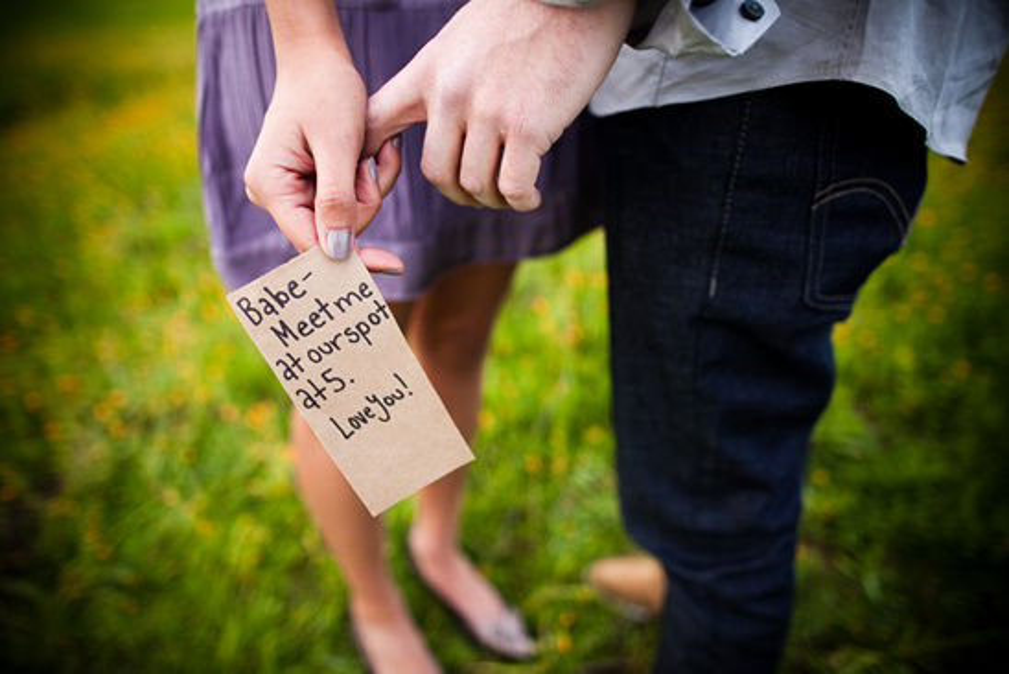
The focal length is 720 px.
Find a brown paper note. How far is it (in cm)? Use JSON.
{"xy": [352, 376], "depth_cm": 44.1}
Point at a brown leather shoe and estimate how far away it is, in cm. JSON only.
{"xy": [630, 584], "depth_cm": 85.5}
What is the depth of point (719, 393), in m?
0.520
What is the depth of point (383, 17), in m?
0.500
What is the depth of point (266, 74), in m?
0.512
